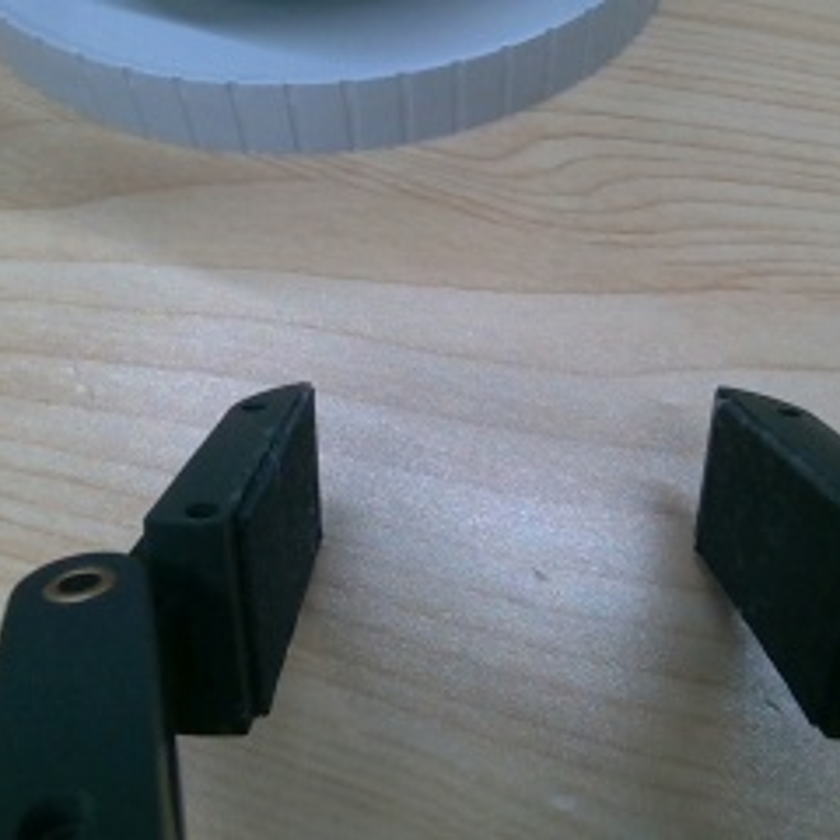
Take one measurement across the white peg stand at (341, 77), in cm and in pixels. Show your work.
Physical size ≈ 11.2 cm
Edge pixels: (22, 77), (582, 77)
Apparent size = 582 − 22 = 560 px
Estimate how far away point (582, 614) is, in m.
0.10
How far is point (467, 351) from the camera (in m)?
0.12
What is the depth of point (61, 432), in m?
0.12
